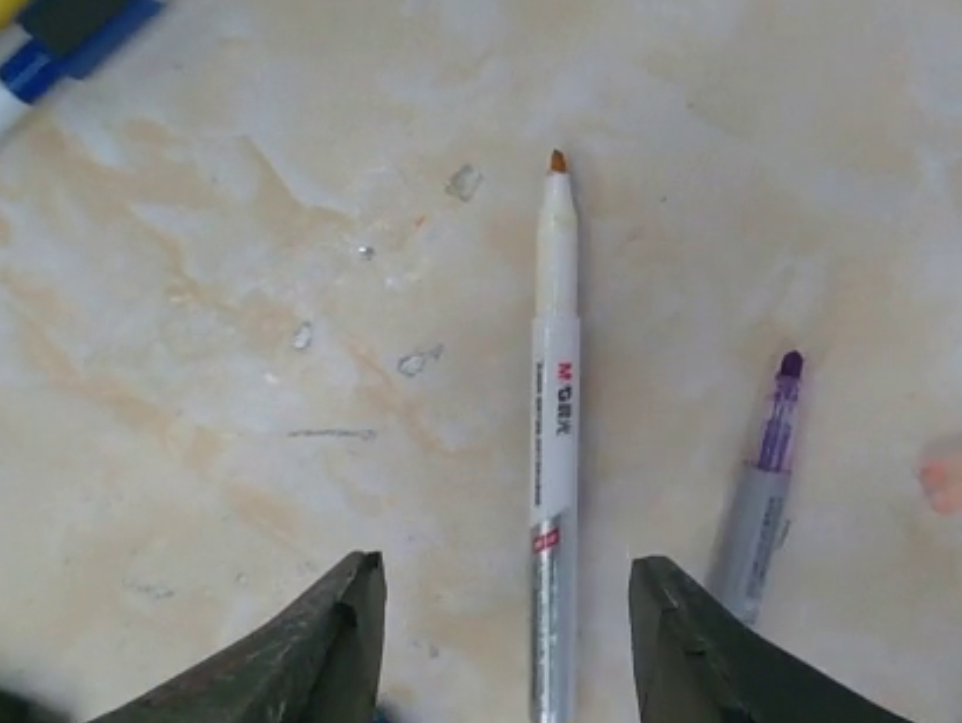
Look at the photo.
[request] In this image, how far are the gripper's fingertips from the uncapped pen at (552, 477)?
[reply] 54 millimetres
